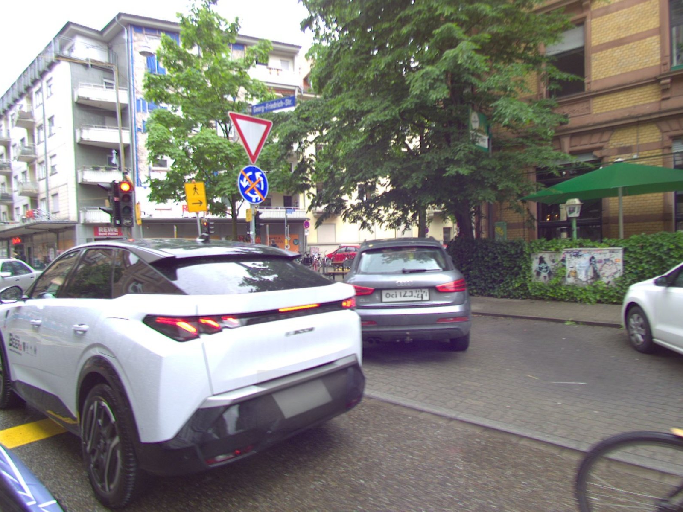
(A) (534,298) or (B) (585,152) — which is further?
(B) (585,152)

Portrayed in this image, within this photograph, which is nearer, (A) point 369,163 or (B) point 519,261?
(A) point 369,163

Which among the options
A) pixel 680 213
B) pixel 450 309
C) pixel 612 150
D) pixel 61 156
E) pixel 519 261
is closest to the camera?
pixel 450 309

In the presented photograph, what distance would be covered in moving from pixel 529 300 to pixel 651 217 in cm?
504

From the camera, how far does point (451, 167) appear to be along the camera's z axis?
835 cm

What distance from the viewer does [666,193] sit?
10841 mm

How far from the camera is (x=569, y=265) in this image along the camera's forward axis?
8686mm

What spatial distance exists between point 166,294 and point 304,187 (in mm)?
8303

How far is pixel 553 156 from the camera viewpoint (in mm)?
8672

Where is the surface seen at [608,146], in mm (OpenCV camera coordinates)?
(7463, -2963, 11705)

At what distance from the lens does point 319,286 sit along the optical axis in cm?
305

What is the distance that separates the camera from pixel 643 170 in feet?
30.2

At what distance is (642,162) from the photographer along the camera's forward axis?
11.2 m

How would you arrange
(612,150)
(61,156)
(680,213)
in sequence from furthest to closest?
(61,156) → (612,150) → (680,213)

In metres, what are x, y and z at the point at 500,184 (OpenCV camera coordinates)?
(3.24, -1.40, 8.57)

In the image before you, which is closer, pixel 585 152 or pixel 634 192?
pixel 634 192

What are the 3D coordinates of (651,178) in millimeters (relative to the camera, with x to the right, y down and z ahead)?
(6448, -1566, 8698)

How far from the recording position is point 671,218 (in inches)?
425

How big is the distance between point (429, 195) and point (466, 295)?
5164mm

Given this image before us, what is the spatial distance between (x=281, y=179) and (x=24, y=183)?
2305 centimetres

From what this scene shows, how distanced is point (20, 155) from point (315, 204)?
3189cm

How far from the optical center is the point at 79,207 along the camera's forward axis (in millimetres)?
30304

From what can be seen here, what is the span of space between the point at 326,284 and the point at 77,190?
3326 cm
